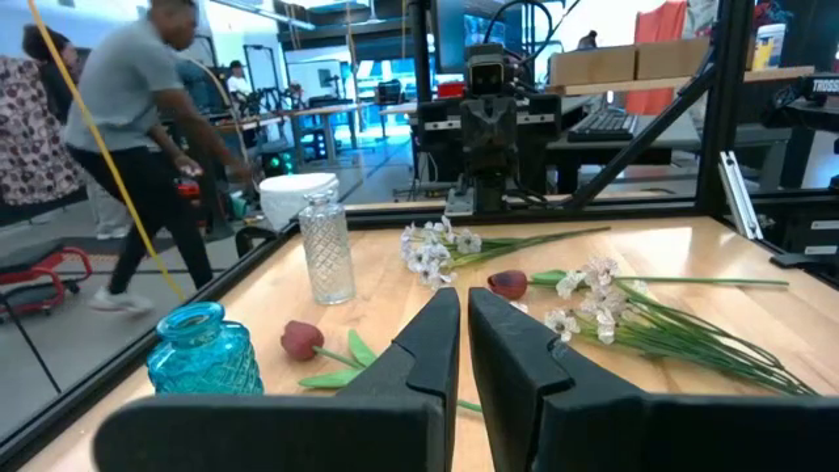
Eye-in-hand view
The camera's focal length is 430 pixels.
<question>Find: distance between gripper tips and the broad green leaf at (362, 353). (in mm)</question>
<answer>306 millimetres</answer>
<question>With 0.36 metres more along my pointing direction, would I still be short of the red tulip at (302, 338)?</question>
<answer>Nope</answer>
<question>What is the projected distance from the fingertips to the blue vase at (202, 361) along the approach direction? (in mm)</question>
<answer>87 millimetres</answer>
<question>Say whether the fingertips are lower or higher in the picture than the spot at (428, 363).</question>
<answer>Higher</answer>
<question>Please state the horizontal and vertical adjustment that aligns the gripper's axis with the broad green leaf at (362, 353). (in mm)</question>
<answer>67 millimetres to the left, then 178 millimetres down</answer>
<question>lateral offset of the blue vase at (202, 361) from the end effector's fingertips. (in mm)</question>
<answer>124 millimetres to the left</answer>
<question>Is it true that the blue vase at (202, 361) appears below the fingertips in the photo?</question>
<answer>Yep</answer>
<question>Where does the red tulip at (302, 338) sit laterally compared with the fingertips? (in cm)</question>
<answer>12.7 centimetres to the left</answer>
